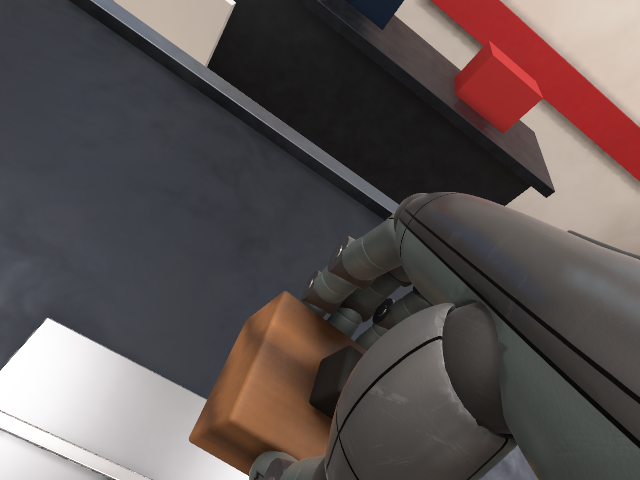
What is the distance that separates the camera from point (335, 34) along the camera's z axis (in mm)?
1453

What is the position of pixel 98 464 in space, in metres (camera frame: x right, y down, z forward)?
(-0.180, 0.182, 0.347)

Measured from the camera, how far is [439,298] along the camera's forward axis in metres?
0.105

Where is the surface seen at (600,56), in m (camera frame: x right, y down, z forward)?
(1.496, -0.979, 2.276)

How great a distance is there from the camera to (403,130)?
5.310ft

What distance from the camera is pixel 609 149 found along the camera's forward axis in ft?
8.321

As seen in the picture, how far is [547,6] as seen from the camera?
2187mm

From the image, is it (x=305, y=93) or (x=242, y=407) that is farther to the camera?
(x=305, y=93)

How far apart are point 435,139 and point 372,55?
40.0 cm

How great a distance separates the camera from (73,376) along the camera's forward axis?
377 mm

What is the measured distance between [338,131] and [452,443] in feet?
5.460

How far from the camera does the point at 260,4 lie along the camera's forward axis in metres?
1.444

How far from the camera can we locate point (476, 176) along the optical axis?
1.674 metres

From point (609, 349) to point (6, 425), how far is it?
410 mm

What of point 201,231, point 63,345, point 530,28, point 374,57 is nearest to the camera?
point 63,345

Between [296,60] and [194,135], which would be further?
[296,60]

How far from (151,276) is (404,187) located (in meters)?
1.423

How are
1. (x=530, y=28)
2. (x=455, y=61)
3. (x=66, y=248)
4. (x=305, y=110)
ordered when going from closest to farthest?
(x=66, y=248), (x=305, y=110), (x=530, y=28), (x=455, y=61)

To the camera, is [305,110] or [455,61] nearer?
[305,110]

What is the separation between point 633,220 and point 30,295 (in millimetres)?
3385

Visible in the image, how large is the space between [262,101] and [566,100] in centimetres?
180.1

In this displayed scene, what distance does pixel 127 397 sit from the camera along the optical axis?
0.391m

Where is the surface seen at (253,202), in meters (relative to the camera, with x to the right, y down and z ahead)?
(-0.101, -0.057, 0.651)
